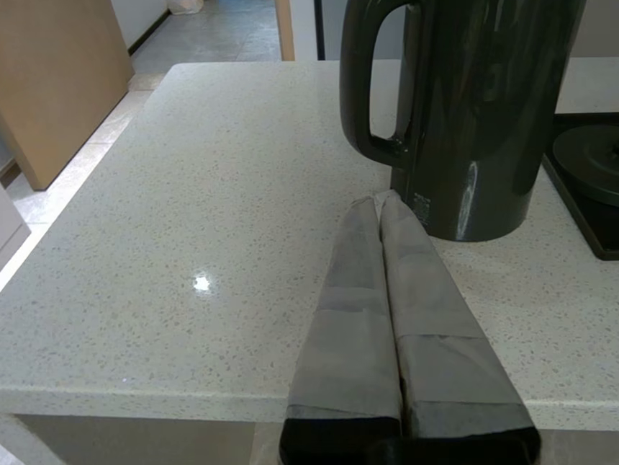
Could you estimate how far the point at x=58, y=295 is from the camera?
Options: 17.3in | 7.9in
17.3in
please estimate depth for the kettle located at x=485, y=103
Options: 8.8in | 14.0in
14.0in
The point at x=241, y=8 vs the point at x=93, y=404: is the first one nearer the camera?
Options: Yes | No
No
